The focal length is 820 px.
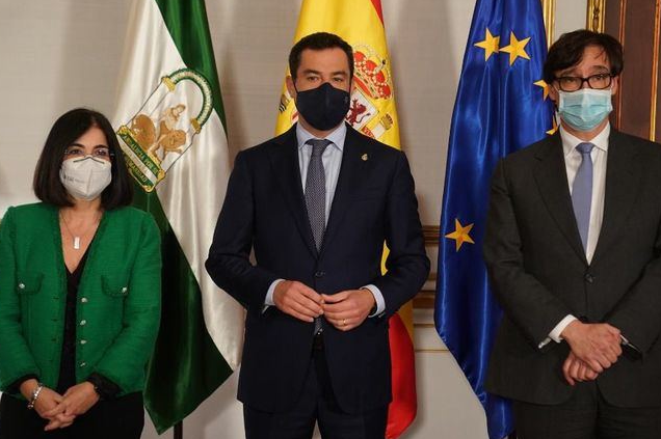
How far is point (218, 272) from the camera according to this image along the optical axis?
2282mm

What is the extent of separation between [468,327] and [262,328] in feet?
3.49

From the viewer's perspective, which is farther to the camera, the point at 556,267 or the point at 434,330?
the point at 434,330

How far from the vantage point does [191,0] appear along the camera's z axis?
302 cm

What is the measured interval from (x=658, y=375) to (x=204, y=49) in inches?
73.9

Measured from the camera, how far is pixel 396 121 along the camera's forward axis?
301cm

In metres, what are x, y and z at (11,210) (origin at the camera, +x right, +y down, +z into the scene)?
(-0.88, -0.03, 2.27)

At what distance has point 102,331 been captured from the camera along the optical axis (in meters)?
2.19

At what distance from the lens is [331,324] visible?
2184 millimetres

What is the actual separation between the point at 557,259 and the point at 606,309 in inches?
6.9

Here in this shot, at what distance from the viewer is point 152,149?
2.94m

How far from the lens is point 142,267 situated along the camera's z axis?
228 centimetres

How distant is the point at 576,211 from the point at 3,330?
5.08 feet

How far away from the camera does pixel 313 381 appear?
2.20 m

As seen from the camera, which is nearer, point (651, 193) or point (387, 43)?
point (651, 193)

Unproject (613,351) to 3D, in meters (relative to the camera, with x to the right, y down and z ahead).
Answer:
(0.70, 0.33, 2.04)

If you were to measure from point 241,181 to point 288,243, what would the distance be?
24 centimetres

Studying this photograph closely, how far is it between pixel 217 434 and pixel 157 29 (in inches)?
64.6

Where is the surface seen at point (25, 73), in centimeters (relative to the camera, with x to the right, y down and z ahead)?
(-123, -59, 331)

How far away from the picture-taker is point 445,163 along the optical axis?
3.43 meters

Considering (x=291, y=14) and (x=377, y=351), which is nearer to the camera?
(x=377, y=351)
